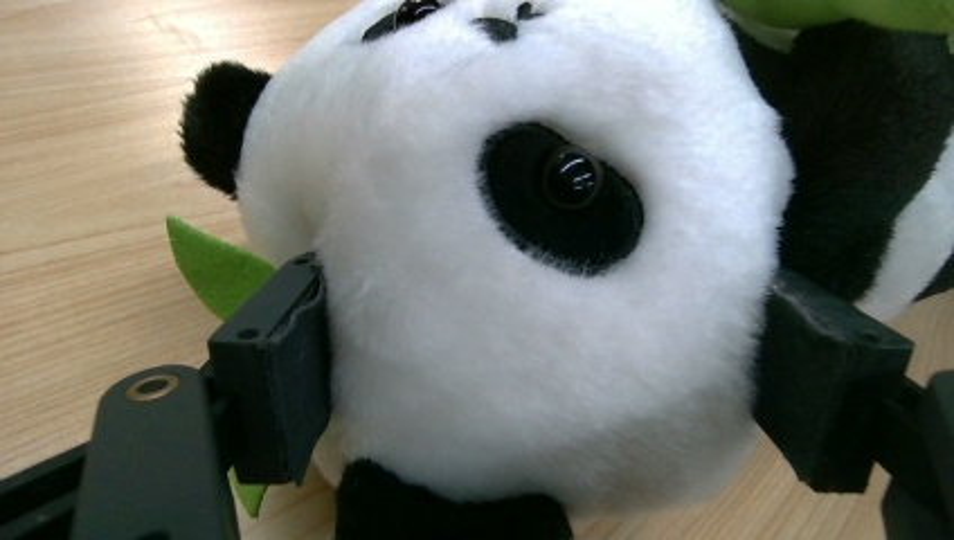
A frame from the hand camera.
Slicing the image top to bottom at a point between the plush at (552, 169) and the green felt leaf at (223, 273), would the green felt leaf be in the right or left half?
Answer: Left
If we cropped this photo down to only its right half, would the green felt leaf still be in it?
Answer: No
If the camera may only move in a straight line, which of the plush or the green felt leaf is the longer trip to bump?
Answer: The green felt leaf
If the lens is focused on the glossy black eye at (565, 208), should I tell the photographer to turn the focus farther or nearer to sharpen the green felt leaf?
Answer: Farther
